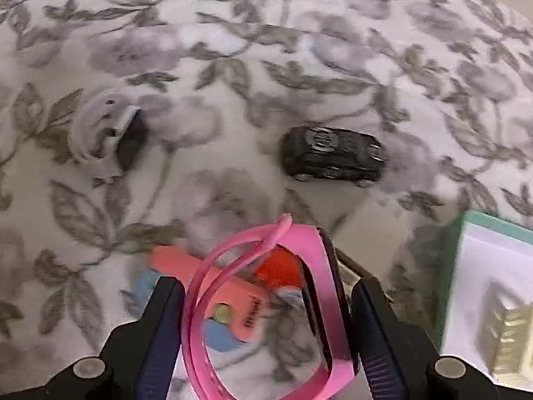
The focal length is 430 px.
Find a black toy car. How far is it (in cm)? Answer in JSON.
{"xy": [314, 151], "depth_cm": 26.5}
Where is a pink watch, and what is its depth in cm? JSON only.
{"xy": [325, 302], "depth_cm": 10.7}
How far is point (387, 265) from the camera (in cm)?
23.9
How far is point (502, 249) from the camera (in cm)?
28.0
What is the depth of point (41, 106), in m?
0.28
